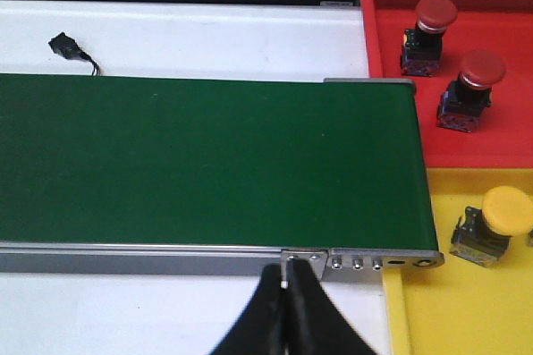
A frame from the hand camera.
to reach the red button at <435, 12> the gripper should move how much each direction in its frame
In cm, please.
13.9 cm to the right, 7.1 cm up, 33.2 cm forward
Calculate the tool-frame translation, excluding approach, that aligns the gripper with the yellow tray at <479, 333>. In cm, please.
14.8 cm to the right, 15.9 cm down
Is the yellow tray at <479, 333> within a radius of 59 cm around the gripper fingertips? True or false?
true
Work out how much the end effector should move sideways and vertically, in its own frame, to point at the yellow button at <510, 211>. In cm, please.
15.6 cm to the right, 5.9 cm down
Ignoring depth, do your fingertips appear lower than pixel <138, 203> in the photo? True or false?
true
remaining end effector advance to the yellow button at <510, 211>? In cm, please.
17.9 cm
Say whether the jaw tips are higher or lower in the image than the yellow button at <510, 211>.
lower
